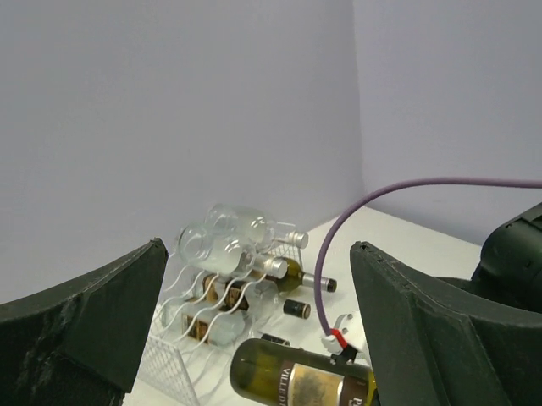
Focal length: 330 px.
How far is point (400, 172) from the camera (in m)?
0.958
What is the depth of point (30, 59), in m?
0.543
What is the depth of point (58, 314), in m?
0.075
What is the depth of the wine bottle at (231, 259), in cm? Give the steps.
True size ≈ 8.6 cm
Opposite edges: (226, 275), (239, 234)
Size in pixels = √((239 - 226)² + (275 - 234)²) = 43 px
Depth = focal length · true size / size in pixels = 330 · 8.6 / 43 = 66.0 cm
